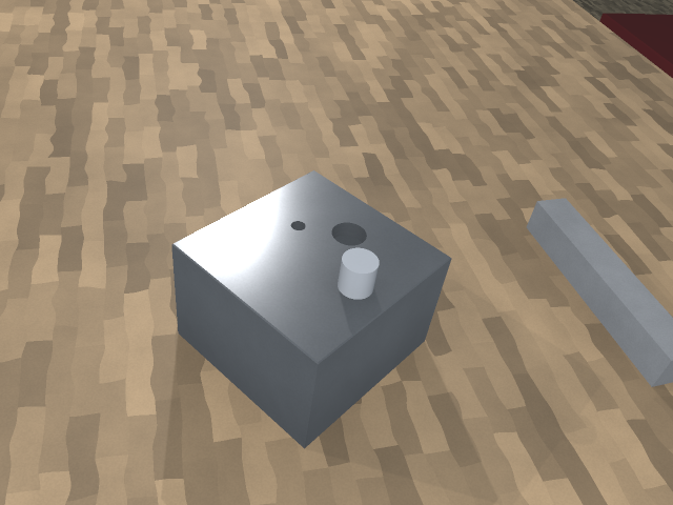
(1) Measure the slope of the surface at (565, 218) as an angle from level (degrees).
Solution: 0°.
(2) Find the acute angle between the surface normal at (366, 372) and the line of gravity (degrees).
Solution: 90°.
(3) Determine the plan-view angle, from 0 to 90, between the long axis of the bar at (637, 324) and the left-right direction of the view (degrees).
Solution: 73°.
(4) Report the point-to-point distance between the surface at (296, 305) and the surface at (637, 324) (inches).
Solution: 7 inches.
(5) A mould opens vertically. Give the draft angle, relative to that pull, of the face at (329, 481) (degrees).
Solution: 90°.
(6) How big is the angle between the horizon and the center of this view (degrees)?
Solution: 42°.
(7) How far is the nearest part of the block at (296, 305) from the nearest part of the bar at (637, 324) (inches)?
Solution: 4 inches.
